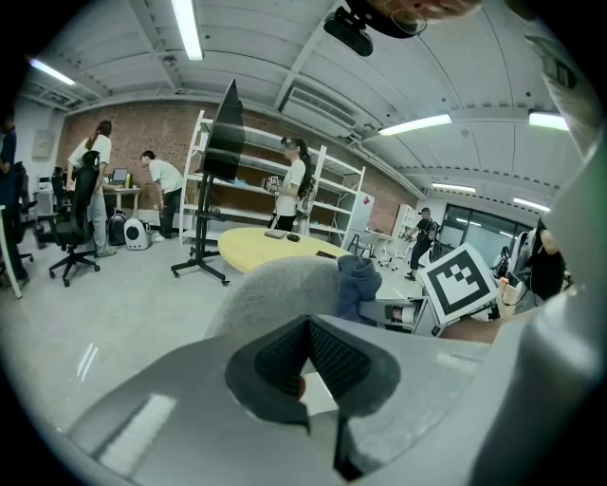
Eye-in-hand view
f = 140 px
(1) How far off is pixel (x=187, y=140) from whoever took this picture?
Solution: 171.3 cm
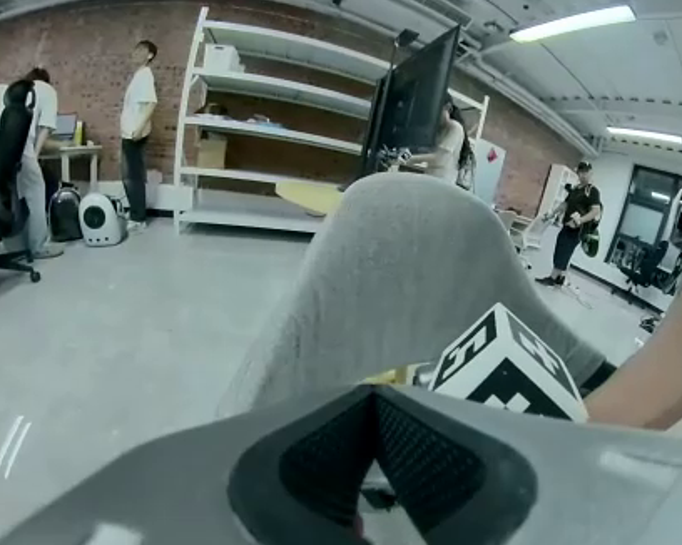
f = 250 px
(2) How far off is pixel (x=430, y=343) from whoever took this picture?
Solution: 33.8 cm
